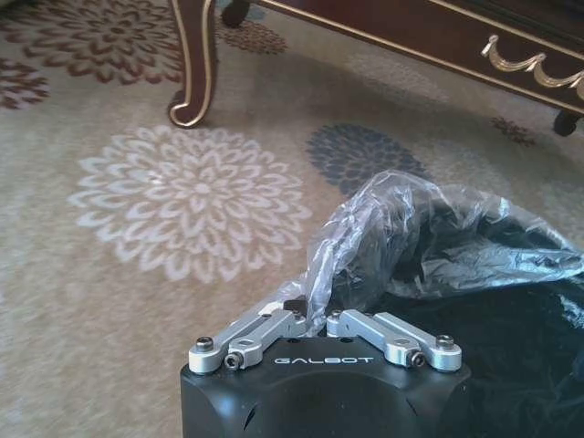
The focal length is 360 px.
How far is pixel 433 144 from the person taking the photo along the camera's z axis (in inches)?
45.48

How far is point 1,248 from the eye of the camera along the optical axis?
514 mm

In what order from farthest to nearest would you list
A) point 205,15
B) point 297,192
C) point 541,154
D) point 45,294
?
point 541,154 → point 297,192 → point 205,15 → point 45,294

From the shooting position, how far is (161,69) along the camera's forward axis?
0.965m

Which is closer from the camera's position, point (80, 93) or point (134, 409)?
point (134, 409)

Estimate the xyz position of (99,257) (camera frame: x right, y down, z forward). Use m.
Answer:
(-0.298, 0.052, 0.551)

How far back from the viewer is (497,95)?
5.634ft

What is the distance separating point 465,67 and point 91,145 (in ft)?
2.497

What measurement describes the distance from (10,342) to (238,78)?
86.2 centimetres

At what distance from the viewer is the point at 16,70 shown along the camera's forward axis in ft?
2.564

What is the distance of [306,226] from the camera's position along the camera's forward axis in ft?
2.410

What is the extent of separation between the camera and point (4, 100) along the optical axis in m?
0.710

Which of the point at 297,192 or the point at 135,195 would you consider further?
the point at 297,192

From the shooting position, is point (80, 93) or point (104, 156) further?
point (80, 93)

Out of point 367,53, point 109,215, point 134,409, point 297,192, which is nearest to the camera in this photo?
point 134,409

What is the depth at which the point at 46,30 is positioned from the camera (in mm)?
921

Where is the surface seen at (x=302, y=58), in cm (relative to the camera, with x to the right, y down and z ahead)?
(3.3, -60.0, 129.8)

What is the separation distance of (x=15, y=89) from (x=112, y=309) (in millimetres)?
566

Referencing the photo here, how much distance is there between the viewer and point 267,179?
0.796 meters

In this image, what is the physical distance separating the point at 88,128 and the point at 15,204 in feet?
0.773

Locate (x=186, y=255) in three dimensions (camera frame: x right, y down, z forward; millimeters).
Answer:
(-179, 54, 601)

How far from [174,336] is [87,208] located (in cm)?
27.6

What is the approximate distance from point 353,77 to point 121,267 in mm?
1101
